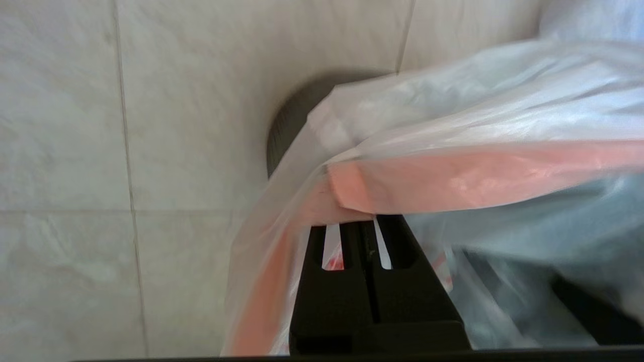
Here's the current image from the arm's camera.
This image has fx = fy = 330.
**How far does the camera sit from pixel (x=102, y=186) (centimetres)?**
37.2

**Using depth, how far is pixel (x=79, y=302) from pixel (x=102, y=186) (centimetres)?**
17.6

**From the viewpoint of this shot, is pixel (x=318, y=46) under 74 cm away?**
Yes

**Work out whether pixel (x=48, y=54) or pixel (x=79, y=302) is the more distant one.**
pixel (x=79, y=302)

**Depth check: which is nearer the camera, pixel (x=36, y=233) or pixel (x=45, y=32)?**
pixel (x=45, y=32)

